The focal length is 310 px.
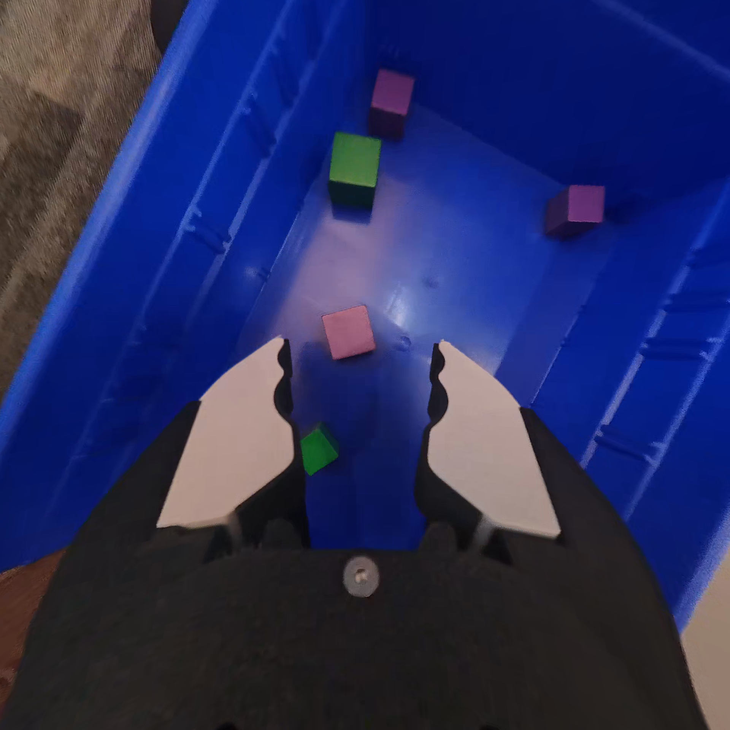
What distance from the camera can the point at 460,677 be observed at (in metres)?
0.040

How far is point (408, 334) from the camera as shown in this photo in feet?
0.623

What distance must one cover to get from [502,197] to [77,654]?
239mm

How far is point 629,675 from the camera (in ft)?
0.142

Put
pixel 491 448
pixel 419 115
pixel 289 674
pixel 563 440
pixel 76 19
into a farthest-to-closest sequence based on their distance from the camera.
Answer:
pixel 76 19, pixel 419 115, pixel 563 440, pixel 491 448, pixel 289 674

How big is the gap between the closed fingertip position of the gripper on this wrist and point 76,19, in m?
1.436

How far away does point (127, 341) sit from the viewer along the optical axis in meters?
0.108

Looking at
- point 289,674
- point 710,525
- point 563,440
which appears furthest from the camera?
point 563,440

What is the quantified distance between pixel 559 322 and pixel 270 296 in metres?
0.180

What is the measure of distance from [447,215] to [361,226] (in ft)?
0.173

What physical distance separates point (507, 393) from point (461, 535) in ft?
0.151

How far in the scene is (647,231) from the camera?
17.2cm

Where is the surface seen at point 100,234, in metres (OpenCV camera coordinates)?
(-0.073, -0.036, 0.084)

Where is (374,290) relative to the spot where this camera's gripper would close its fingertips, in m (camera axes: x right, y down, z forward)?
(0.007, -0.036, 0.044)

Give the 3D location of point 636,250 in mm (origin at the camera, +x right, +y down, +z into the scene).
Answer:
(153, -65, 173)

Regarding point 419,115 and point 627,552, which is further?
point 419,115

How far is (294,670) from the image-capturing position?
0.040 meters

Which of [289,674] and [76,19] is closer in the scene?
[289,674]

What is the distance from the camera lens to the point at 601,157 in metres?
0.163

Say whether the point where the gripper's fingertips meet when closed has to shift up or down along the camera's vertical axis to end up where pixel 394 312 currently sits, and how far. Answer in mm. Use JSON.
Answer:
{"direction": "up", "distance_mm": 22}

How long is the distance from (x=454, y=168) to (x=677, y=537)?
203 millimetres

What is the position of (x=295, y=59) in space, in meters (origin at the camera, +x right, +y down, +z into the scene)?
(-0.028, -0.121, 0.122)

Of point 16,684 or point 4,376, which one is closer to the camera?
point 16,684

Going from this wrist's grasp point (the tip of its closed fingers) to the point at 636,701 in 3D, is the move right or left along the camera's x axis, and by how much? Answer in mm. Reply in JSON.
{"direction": "right", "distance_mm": 35}

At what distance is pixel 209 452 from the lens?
7.4 centimetres

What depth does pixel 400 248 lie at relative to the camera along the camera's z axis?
187 mm

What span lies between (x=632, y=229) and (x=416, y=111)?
147 mm
